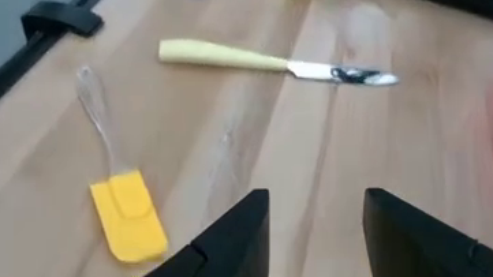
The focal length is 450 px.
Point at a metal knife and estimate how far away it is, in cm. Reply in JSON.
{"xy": [195, 52], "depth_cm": 36.3}
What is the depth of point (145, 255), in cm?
24.8
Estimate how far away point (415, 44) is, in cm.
45.5
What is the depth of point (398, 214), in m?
0.088
